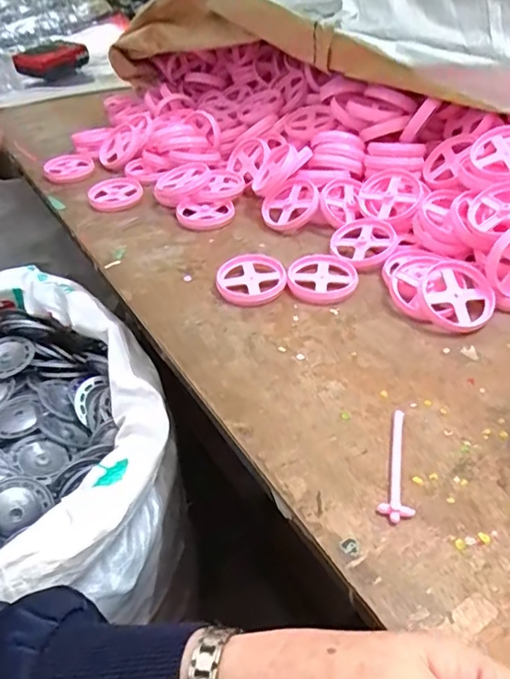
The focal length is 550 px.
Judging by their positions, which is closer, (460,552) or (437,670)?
(437,670)

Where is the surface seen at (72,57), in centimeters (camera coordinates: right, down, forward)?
(-35.5, -54.8, 106.6)

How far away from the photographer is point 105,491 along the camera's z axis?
0.401m

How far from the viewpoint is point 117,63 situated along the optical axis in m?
0.834

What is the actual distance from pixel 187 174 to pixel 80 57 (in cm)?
61.4

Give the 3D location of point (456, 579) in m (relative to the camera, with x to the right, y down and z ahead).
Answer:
(0.112, 0.133, 0.302)

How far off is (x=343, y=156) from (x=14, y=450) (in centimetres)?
47.2

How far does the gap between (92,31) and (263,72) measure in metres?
0.682

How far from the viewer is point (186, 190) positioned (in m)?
0.636

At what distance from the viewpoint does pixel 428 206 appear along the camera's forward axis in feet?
1.773

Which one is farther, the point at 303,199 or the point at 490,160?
the point at 303,199

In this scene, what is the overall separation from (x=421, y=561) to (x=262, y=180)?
450 millimetres

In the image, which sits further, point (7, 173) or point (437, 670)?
point (7, 173)

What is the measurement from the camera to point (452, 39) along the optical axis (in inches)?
22.41

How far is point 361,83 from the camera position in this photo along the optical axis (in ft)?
2.110

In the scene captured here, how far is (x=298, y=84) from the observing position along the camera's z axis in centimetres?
73.7

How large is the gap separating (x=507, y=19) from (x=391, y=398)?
0.421 meters

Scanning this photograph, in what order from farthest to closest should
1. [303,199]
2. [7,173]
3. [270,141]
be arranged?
[7,173] → [270,141] → [303,199]

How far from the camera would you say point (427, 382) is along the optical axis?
416 millimetres

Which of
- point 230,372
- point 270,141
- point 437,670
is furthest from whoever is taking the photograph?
point 270,141

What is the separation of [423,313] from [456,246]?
0.095 metres

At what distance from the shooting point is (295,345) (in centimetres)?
45.3

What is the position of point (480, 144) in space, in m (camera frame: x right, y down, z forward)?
(0.222, -0.192, 0.538)
